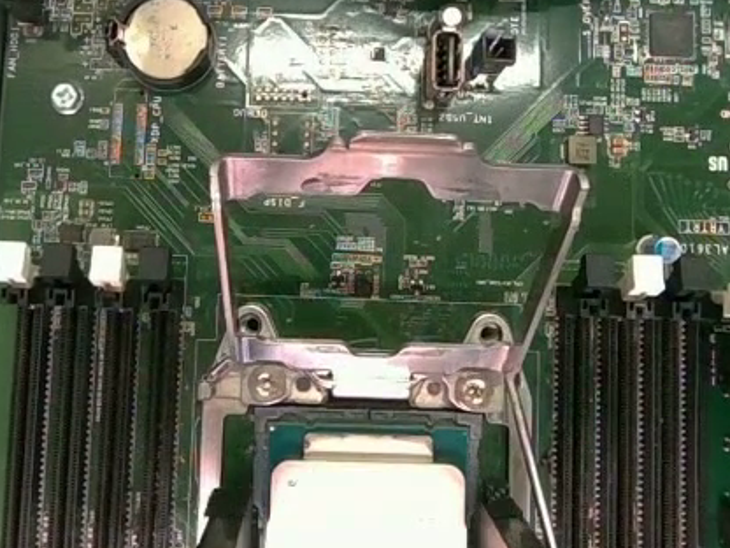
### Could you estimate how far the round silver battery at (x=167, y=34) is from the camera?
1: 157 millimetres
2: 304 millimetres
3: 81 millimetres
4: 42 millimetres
1: 157 millimetres

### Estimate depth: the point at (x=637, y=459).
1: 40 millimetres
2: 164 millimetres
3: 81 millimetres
2: 164 millimetres

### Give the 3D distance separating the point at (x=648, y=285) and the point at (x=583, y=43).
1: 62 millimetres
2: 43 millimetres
1: 62 millimetres

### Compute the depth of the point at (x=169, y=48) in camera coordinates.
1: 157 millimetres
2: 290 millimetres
1: 157 millimetres

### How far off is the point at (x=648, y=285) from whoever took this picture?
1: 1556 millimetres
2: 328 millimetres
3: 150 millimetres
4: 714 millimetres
3: 150 millimetres

